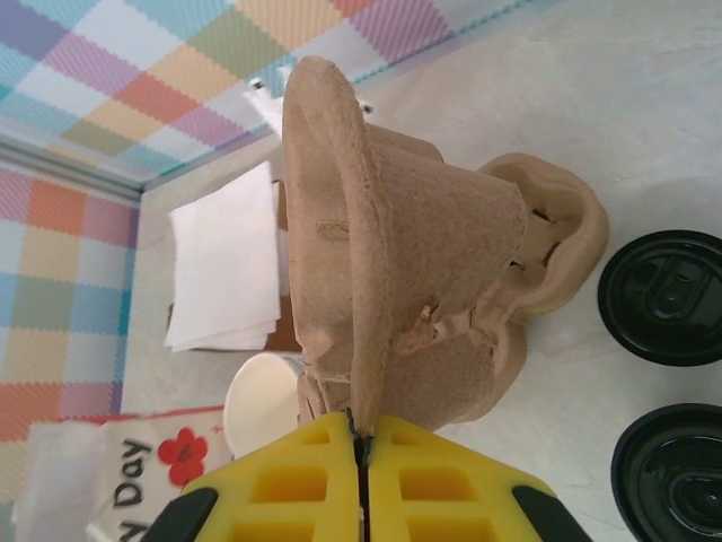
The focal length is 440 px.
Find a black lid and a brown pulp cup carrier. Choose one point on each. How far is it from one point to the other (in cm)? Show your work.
Black lid: at (660, 285), depth: about 30.5 cm
Brown pulp cup carrier: at (424, 259), depth: about 8.2 cm
Gap in the image plane: about 19.9 cm
Depth gap = 30.5 - 8.2 = 22.3 cm
Total distance = sqrt(gap in the image plane^2 + depth gap^2) = sqrt(19.9^2 + 22.3^2) = 29.9 cm
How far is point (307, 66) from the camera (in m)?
0.083
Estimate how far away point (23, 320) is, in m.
0.720
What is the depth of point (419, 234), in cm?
7.9
